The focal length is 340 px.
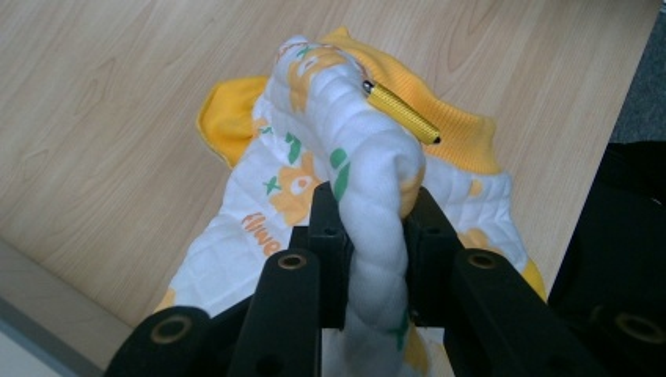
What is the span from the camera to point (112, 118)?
29.1 cm

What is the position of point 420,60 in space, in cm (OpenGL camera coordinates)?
(7.4, 10.7, -28.4)

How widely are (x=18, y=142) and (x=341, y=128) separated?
0.343 meters

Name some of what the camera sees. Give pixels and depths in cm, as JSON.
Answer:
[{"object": "white cloth", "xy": [376, 168], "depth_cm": 7.9}]

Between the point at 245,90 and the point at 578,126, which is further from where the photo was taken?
the point at 578,126

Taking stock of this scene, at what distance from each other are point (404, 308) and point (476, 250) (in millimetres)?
22

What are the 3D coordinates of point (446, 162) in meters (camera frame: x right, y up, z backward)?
(0.041, 0.009, -0.121)

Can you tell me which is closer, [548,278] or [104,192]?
[548,278]

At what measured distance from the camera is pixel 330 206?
90 millimetres

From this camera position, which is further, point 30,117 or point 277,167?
point 30,117

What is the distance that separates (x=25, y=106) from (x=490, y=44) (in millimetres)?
408

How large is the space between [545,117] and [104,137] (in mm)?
365

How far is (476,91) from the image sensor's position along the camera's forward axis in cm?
27.6

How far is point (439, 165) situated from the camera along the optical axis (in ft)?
0.392

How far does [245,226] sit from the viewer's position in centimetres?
12.2

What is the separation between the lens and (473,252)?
75mm

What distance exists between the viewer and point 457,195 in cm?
12.1

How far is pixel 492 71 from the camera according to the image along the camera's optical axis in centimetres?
27.9
